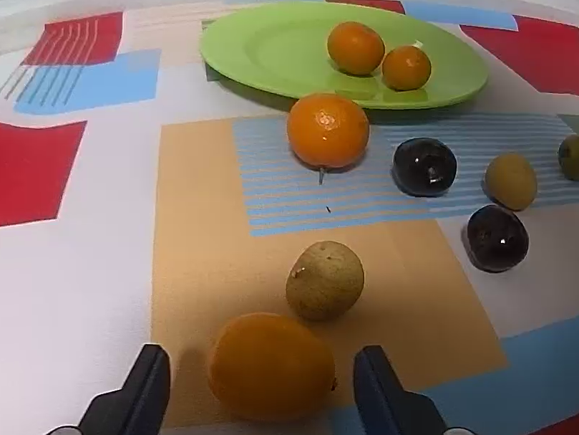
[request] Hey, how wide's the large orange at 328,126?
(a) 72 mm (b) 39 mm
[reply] b
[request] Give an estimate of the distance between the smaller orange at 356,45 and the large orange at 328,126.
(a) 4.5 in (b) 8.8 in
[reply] a
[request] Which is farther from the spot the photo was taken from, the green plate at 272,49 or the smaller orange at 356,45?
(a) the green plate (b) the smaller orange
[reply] a
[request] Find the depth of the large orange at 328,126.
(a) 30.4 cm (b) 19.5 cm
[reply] b
